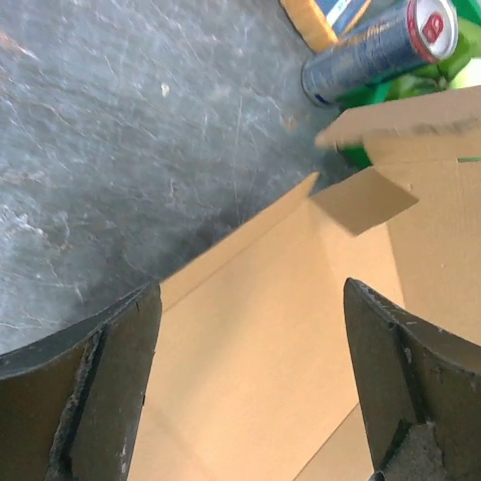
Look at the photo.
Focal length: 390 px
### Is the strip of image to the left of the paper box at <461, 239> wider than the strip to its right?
yes

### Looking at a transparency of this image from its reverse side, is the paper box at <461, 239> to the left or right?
left

